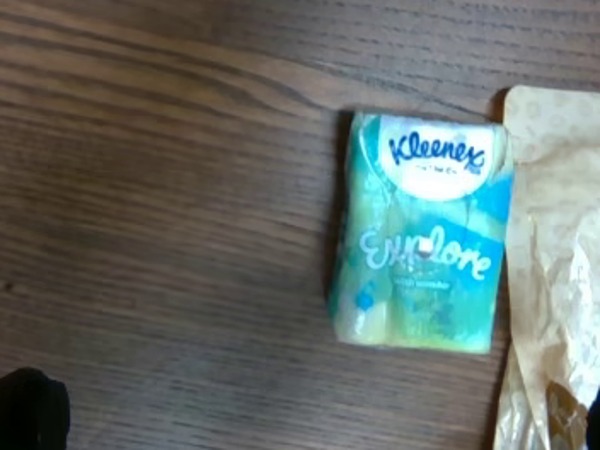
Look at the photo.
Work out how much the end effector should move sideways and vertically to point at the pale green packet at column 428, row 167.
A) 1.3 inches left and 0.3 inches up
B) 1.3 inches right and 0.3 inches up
B
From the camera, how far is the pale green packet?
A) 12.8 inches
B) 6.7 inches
B
